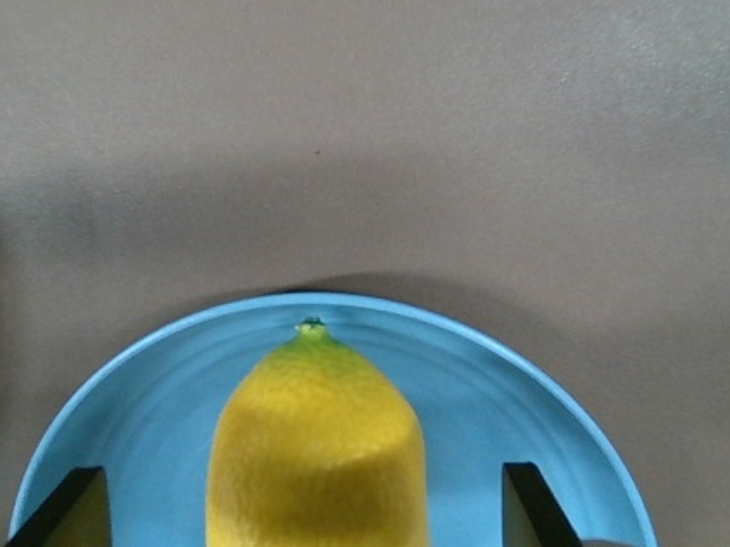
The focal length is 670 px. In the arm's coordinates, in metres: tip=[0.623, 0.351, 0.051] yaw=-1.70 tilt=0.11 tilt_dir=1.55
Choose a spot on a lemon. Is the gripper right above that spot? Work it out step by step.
Lemon: at (318, 546)
Spot straight below the gripper: (307, 473)
Error right in the picture ≈ 0.004 m
Error up in the picture ≈ -0.010 m
Picture right, in the arm's axes = (cos(yaw), sin(yaw)) = (cos(-1.70), sin(-1.70)) = (-0.129, -0.992)
Picture up, in the arm's axes = (-sin(yaw), cos(yaw)) = (0.992, -0.129)
Move = error right × picture right + error up × picture up = 0.004 × (-0.129, -0.992) + (-0.010) × (0.992, -0.129) = (-0.010, -0.003) m
New position = tip + move = (0.623, 0.351) + (-0.010, -0.003) = (0.613, 0.348) m
Length of the move = √((-0.010)² + (-0.003)²) = 0.010 m
Lined up (within 0.02 m)? 0.010 < 0.02, so yes
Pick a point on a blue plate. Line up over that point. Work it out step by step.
Blue plate: at (142, 418)
Spot straight below the gripper: (307, 473)
Error right in the picture ≈ -0.055 m
Error up in the picture ≈ 0.000 m
Picture right, in the arm's axes = (cos(yaw), sin(yaw)) = (cos(-1.70), sin(-1.70)) = (-0.129, -0.992)
Picture up, in the arm's axes = (-sin(yaw), cos(yaw)) = (0.992, -0.129)
Move = error right × picture right + error up × picture up = -0.055 × (-0.129, -0.992) + 0.000 × (0.992, -0.129) = (0.007, 0.055) m
New position = tip + move = (0.623, 0.351) + (0.007, 0.055) = (0.630, 0.406) m
Length of the move = √(0.007² + 0.055²) = 0.055 m
Lined up to begin with (within 0.02 m)? 0.055 ≥ 0.02, so no
